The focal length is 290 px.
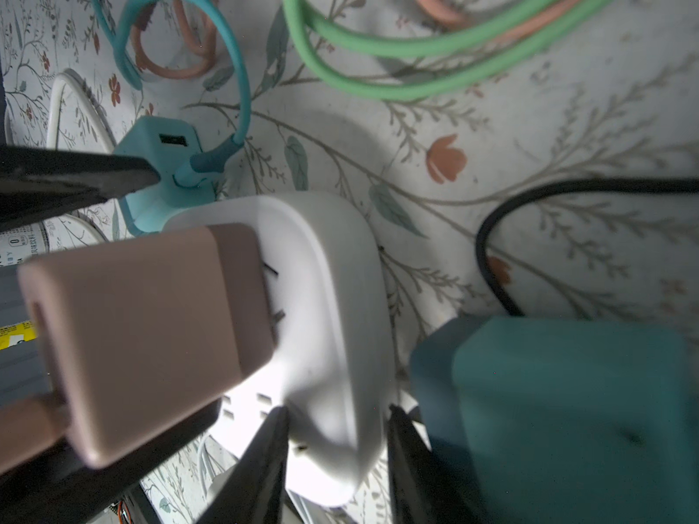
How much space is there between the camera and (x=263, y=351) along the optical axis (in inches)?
3.34

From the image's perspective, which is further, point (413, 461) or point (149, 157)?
point (149, 157)

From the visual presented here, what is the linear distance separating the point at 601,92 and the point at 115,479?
13.3 centimetres

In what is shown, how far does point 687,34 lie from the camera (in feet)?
0.181

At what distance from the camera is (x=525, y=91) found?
6.9 centimetres

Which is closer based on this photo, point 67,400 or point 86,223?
point 67,400

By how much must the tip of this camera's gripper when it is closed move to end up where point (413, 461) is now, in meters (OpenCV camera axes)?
(0.020, -0.004, -0.024)

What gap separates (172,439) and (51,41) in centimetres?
30.9

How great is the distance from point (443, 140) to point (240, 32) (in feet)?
0.299

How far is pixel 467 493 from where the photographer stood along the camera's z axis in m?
0.066

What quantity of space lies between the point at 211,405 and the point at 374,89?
0.312 ft

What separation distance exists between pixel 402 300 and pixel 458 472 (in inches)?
1.79

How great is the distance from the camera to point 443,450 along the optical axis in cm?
6.8

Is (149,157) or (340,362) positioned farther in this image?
(149,157)

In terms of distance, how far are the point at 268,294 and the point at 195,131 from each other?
10.1cm

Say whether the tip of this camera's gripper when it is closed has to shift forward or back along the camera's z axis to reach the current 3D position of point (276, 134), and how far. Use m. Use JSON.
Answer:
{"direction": "forward", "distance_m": 0.017}

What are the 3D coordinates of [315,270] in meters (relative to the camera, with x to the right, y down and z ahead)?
(-0.009, 0.002, 0.077)

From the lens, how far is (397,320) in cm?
10.1

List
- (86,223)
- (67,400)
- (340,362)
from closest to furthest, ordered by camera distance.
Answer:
(67,400), (340,362), (86,223)

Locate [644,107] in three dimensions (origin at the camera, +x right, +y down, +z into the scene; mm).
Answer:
(58, -29, 60)

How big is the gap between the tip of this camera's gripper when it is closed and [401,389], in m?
0.026

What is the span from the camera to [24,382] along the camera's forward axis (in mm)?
515

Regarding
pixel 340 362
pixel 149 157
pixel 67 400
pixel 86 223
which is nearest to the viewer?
pixel 67 400

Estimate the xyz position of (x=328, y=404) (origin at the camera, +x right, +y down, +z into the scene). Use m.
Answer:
(-0.006, 0.037, 0.083)

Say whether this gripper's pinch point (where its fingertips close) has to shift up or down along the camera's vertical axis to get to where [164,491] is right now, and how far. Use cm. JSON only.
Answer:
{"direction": "down", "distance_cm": 16.1}

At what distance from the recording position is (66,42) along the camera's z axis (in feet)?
0.656

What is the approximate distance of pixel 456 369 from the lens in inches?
2.45
